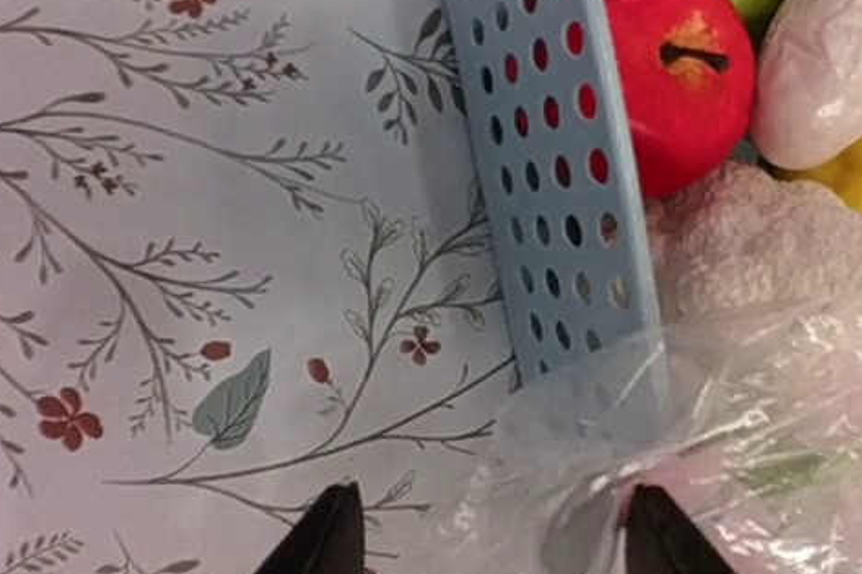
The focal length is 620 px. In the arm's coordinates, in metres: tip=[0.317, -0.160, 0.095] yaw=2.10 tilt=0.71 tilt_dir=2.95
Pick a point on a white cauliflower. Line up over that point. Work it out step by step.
White cauliflower: pixel (745, 238)
Where the gripper would land: (338, 391)
Gap right in the picture: about 0.092 m
Gap up in the picture: about 0.045 m
Picture right, in the arm's axes = (cos(yaw), sin(yaw)) = (cos(2.10), sin(2.10)) = (-0.505, 0.863)
Picture up, in the arm's axes = (-sin(yaw), cos(yaw)) = (-0.863, -0.505)
Move = gap right * picture right + gap up * picture up = 0.092 * (-0.505, 0.863) + 0.045 * (-0.863, -0.505) = (-0.085, 0.057) m
New position = tip + move = (0.317, -0.160) + (-0.085, 0.057) = (0.232, -0.103) m
Length of the move = sqrt((-0.085)^2 + 0.057^2) = 0.102 m
Lined up before the move (within 0.02 m)? 0.102 >= 0.02, so no
